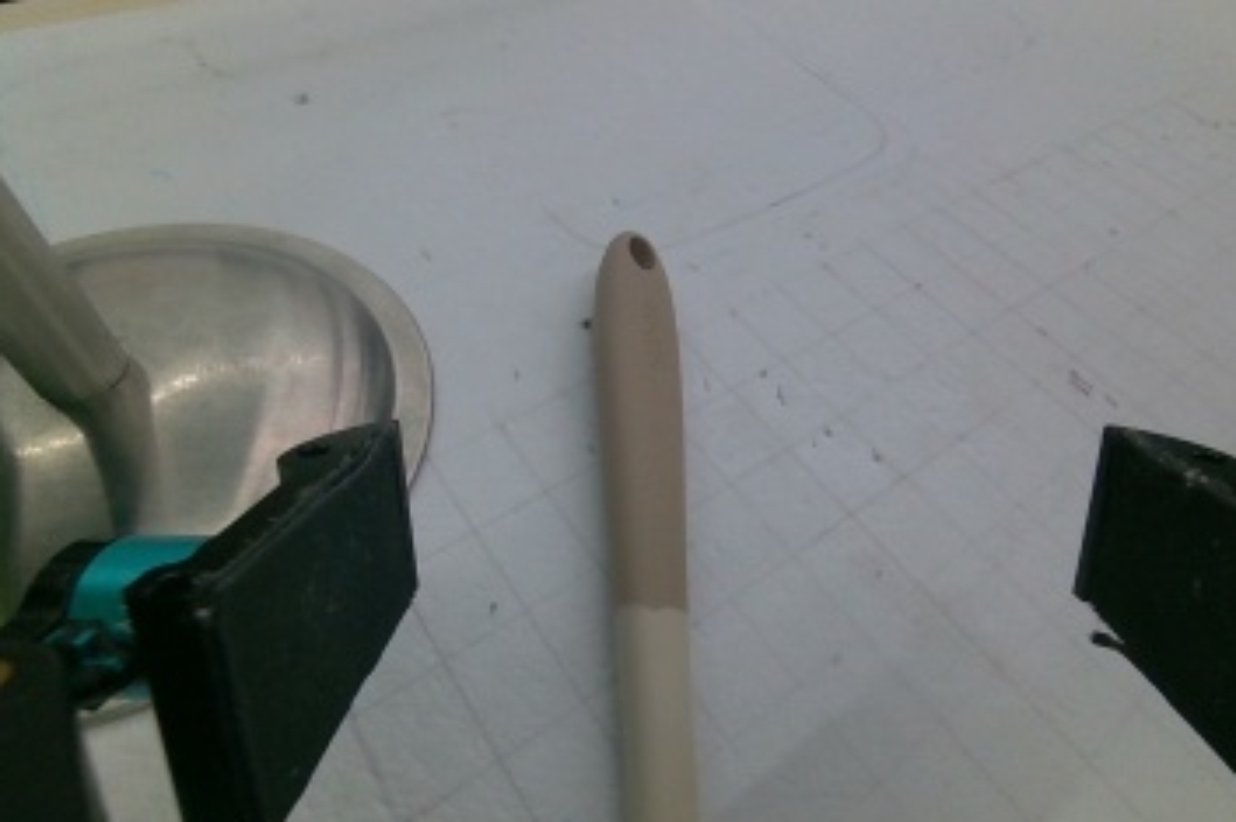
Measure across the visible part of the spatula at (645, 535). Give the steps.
Actual span: about 1.7 cm
Opposite edges: (609, 537), (683, 534)
Apparent span = sqrt((683 - 609)^2 + (537 - 534)^2) = 74 px
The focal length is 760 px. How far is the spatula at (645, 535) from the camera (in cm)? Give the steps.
Distance = focal length * actual span / apparent span = 760 * 1.7 / 74 = 17.5 cm
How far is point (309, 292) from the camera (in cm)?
21.3
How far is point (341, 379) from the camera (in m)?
0.194
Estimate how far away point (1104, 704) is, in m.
0.165
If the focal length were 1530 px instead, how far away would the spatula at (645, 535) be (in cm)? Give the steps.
Distance = focal length * actual span / apparent span = 1530 * 1.7 / 74 = 35.1 cm
